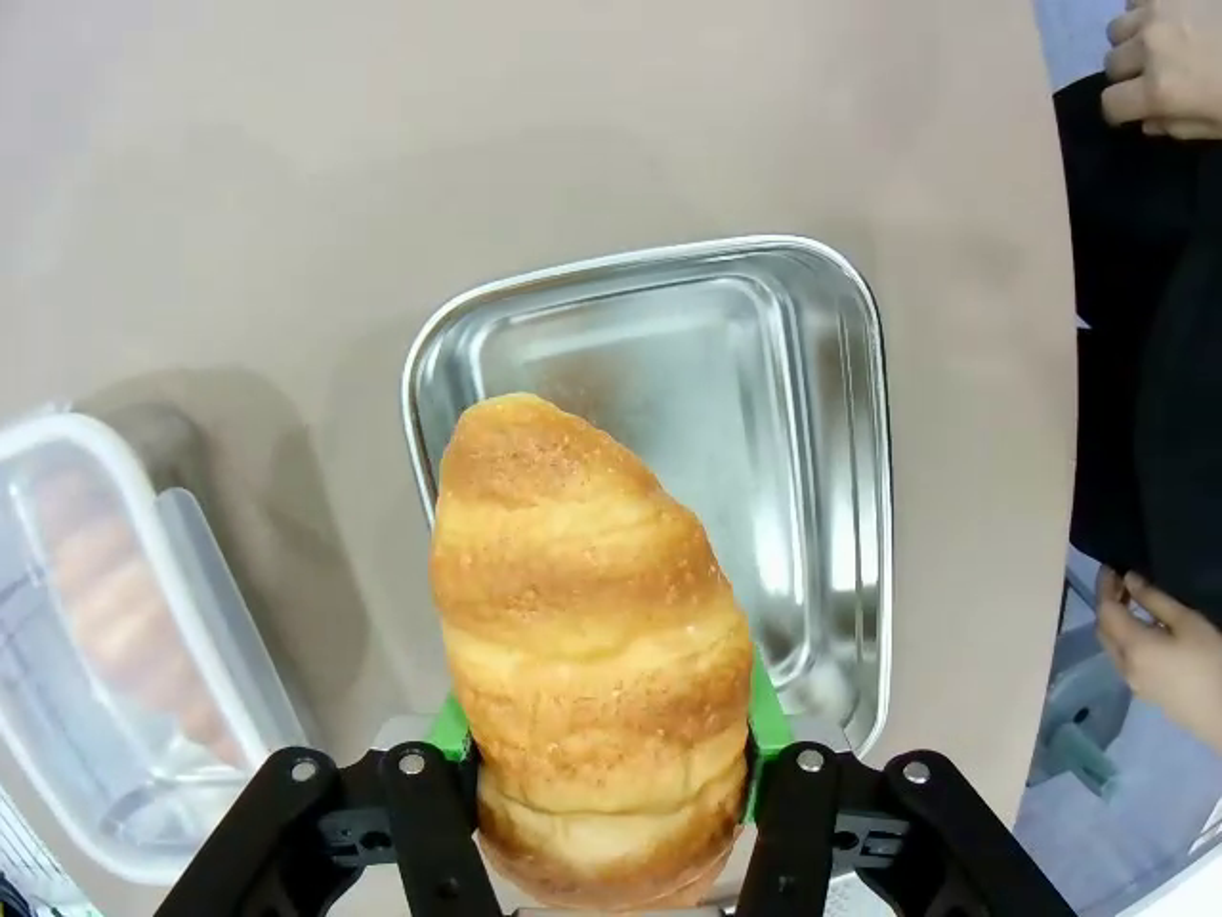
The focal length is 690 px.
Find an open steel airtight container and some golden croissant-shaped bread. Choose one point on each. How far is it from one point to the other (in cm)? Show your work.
Open steel airtight container: at (802, 421), depth ≈ 22.5 cm
Golden croissant-shaped bread: at (583, 631), depth ≈ 9.8 cm
Gap across the image ≈ 7.9 cm
Depth gap = 22.5 − 9.8 = 12.7 cm
Distance = √(gap across the image² + depth gap²) = √(7.9² + 12.7²) = 15.0 cm
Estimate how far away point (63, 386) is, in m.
0.209
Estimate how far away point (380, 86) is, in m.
0.192
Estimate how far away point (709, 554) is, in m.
0.112
